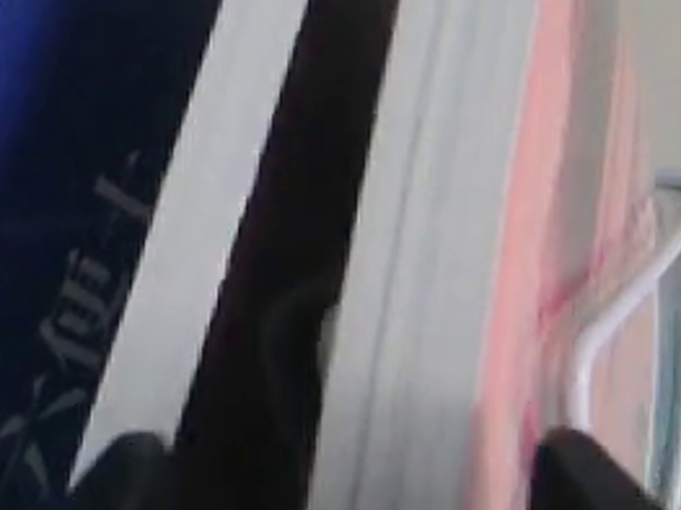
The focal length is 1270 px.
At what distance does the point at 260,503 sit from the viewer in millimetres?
153

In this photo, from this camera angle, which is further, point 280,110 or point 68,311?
point 68,311

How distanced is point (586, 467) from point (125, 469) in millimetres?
39

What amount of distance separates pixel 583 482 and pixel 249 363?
0.050 meters

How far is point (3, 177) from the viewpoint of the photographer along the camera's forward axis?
0.174 m

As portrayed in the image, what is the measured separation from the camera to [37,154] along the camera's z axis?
0.589 feet

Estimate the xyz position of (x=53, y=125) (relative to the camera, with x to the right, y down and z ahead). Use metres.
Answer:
(-0.041, -0.018, 0.181)

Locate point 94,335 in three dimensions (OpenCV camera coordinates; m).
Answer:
(-0.038, 0.012, 0.198)

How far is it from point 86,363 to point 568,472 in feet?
0.352

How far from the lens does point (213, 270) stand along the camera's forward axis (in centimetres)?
13.9

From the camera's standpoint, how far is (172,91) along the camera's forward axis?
8.15 inches

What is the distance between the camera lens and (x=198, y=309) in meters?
0.137

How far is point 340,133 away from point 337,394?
0.149 feet

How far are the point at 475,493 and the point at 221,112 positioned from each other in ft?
0.174

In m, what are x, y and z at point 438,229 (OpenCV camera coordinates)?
(0.010, -0.003, 0.130)

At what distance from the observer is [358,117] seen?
0.165 m

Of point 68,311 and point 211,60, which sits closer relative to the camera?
point 211,60

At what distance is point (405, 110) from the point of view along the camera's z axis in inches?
5.30

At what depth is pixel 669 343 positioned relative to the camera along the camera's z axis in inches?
13.20
